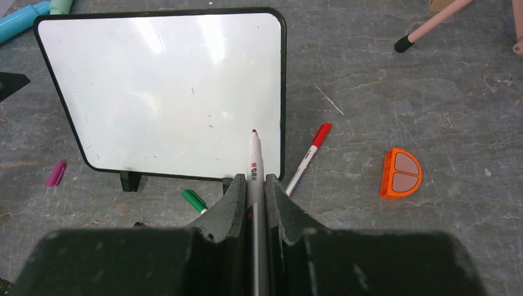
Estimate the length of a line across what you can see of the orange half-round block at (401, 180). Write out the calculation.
Actual span ≈ 6.2 cm
Edge pixels: (399, 198), (405, 151)
Span in the image = √((405 − 399)² + (198 − 151)²) = 47 px
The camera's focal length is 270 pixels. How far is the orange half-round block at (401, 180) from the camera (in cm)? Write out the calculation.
Depth = focal length × actual span ÷ span in the image = 270 × 6.2 ÷ 47 = 35.6 cm
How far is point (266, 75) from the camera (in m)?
0.289
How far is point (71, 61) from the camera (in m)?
0.322
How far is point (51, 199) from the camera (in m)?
0.414
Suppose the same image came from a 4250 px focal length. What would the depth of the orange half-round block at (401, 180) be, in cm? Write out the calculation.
Depth = focal length × actual span ÷ span in the image = 4250 × 6.2 ÷ 47 = 560.6 cm
